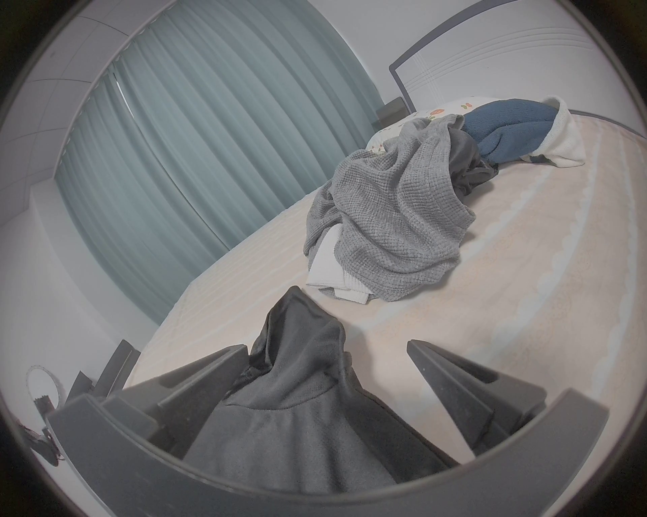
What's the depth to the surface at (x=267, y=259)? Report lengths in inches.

18.0 inches.

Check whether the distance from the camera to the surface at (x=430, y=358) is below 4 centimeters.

No.

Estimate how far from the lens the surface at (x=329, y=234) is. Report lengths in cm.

21.8 centimeters.

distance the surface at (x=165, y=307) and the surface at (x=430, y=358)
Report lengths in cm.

245.4 centimeters.

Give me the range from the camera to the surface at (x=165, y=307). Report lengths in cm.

156.3 centimeters.

